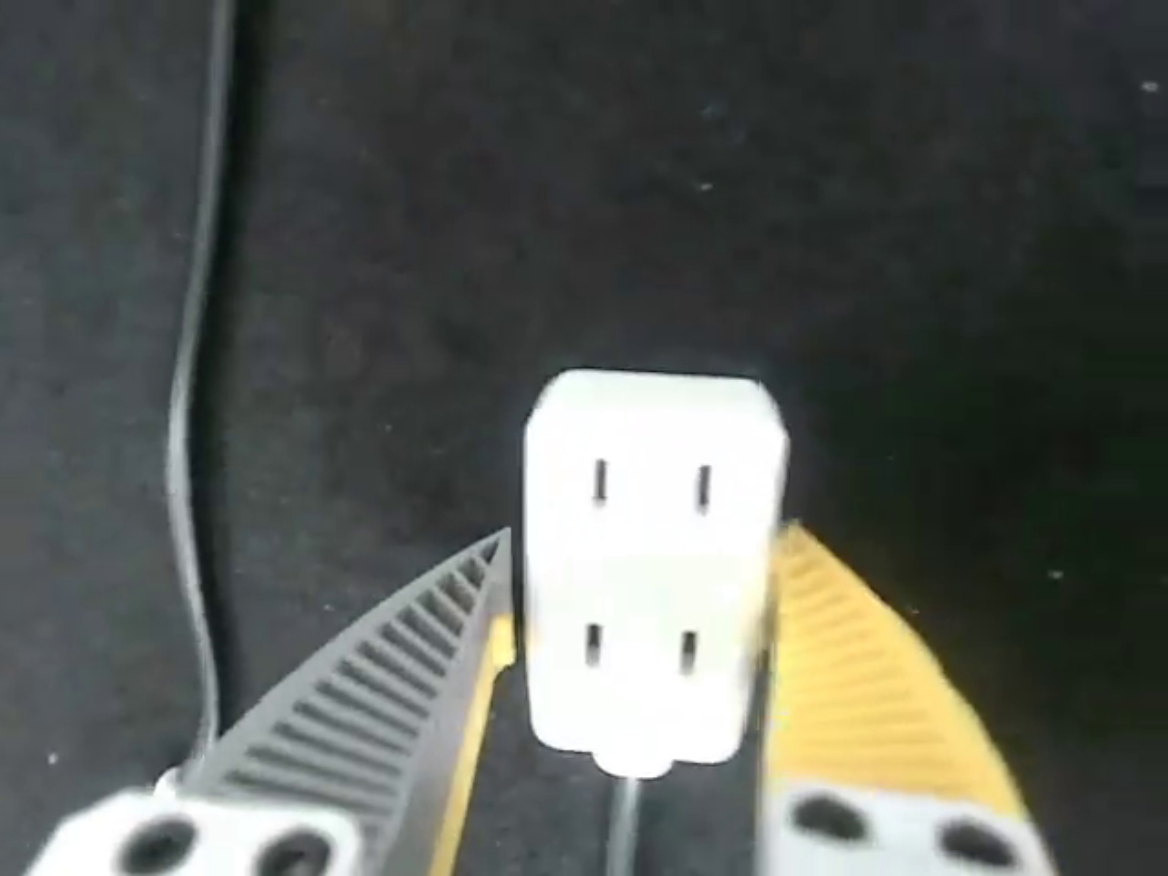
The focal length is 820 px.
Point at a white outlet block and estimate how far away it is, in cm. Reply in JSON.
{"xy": [656, 458], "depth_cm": 11.3}
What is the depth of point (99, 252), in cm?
16.3
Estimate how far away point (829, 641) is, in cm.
10.3
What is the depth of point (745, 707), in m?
0.126
